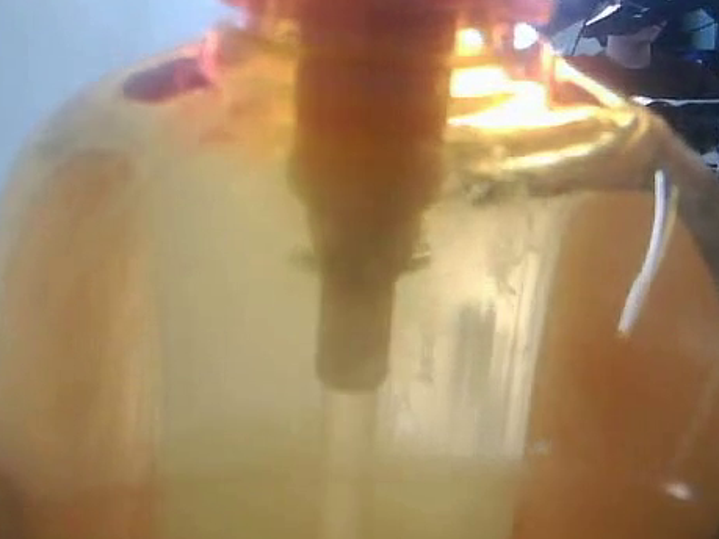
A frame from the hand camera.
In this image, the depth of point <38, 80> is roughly 658mm.
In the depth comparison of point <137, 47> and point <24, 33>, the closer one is point <24, 33>.
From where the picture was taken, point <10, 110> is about 625mm away.
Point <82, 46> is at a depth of 718mm.
